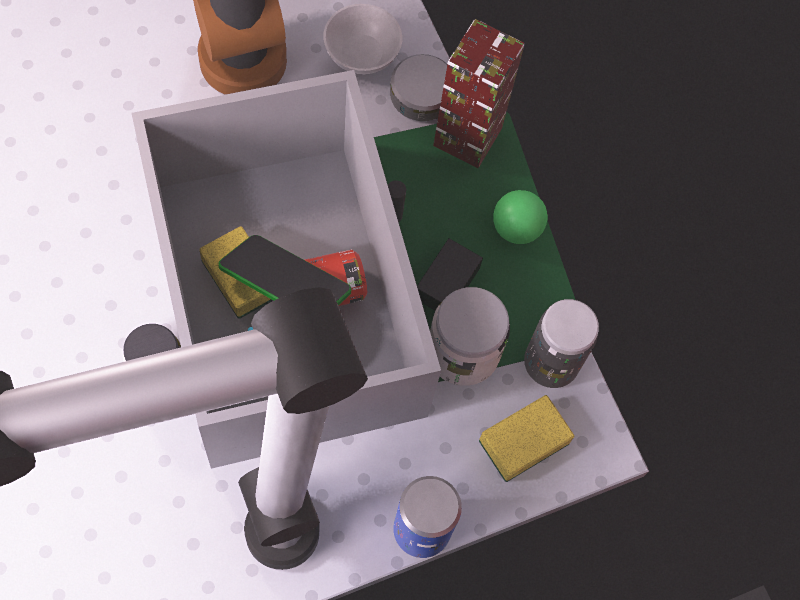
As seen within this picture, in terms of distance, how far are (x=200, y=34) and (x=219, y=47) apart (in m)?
0.147

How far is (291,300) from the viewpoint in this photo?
884 millimetres

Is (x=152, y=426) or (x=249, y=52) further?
(x=249, y=52)

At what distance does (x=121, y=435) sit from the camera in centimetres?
145.9

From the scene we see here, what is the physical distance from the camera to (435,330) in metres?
1.434

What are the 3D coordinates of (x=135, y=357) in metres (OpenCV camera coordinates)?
(-0.293, 0.064, 1.394)

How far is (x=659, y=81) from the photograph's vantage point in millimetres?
2613

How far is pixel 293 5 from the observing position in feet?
5.566

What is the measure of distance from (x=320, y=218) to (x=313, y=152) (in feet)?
0.292

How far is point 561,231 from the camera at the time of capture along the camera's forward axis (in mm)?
2468

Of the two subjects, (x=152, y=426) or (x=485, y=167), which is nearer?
(x=152, y=426)

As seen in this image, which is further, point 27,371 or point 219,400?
point 27,371

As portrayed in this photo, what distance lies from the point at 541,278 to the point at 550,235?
0.200ft

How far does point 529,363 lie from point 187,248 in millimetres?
441

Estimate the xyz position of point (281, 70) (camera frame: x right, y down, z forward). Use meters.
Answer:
(-0.154, -0.298, 1.632)

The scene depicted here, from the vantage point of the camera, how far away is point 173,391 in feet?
2.897

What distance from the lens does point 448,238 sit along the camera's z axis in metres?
1.541
